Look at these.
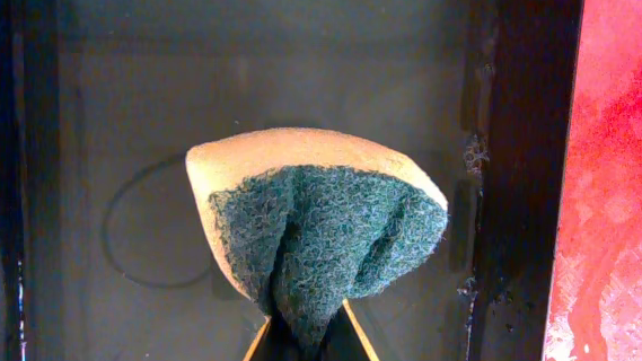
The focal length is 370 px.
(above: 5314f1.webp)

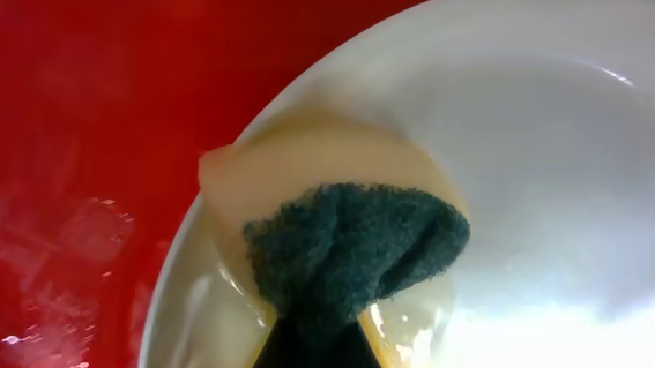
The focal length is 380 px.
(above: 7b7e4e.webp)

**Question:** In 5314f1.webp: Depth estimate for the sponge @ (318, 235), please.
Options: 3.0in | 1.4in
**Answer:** 3.0in

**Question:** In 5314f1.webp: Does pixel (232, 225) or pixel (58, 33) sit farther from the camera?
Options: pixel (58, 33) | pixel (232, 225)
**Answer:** pixel (58, 33)

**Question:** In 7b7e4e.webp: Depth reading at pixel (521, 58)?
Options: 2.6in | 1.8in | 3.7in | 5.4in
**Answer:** 3.7in

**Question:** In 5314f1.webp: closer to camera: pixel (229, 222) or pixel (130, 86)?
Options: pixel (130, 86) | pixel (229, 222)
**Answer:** pixel (229, 222)

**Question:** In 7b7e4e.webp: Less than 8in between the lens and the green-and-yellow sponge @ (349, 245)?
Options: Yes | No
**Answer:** Yes

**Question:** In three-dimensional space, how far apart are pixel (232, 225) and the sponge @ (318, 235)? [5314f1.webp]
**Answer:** 0.7in

